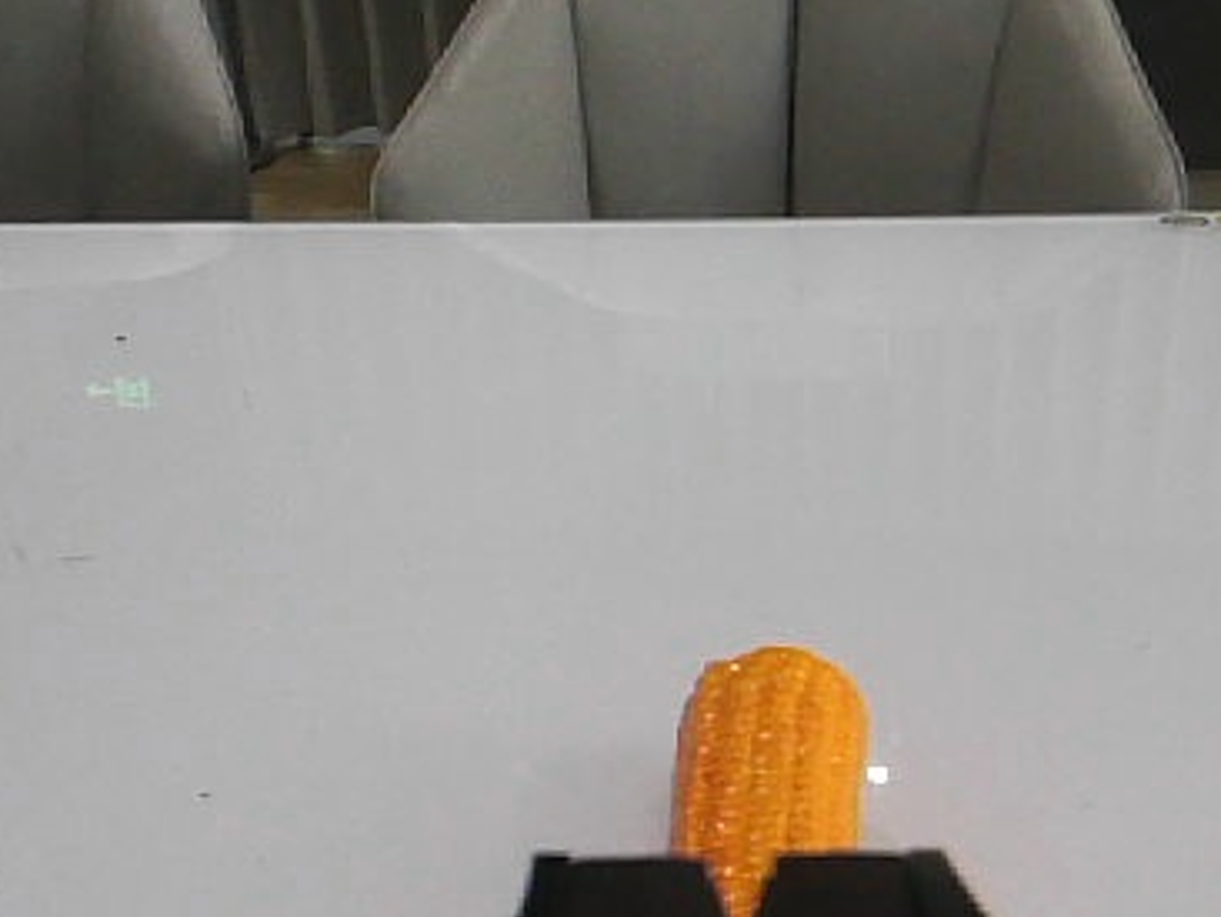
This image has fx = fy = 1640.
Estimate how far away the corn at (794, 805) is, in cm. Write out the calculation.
Actual size ≈ 4.3 cm
Endpoints: (676, 798), (866, 810)
Size in the image = sqrt((866 - 676)^2 + (810 - 798)^2) = 190 px
Distance = focal length * actual size / size in the image = 1640 * 4.3 / 190 = 37.1 cm
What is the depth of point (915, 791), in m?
0.43
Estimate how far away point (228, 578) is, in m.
0.54
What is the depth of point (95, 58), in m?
1.14
